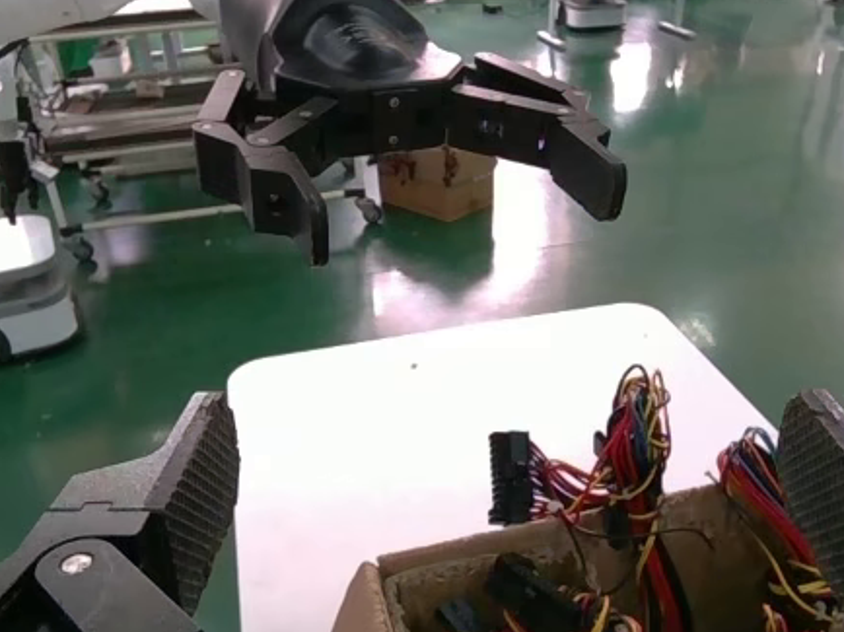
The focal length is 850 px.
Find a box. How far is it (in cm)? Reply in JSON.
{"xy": [432, 181], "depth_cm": 309.1}
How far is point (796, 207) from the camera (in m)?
3.081
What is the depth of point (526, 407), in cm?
94.4
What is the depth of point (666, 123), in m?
3.964
